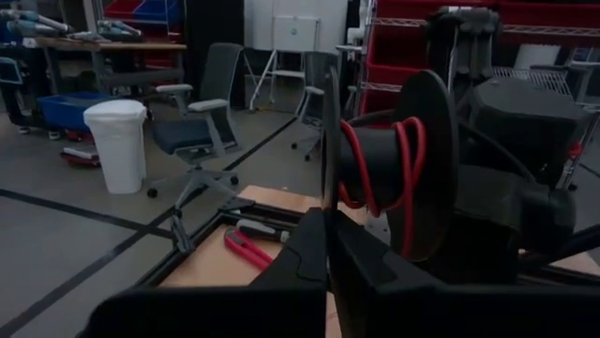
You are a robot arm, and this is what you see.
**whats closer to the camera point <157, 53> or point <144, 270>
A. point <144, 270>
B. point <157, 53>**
A

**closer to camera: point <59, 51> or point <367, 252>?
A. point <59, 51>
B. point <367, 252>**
B

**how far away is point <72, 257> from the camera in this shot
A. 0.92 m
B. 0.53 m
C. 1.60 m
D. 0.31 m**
C

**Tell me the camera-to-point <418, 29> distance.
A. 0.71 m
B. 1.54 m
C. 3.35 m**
B

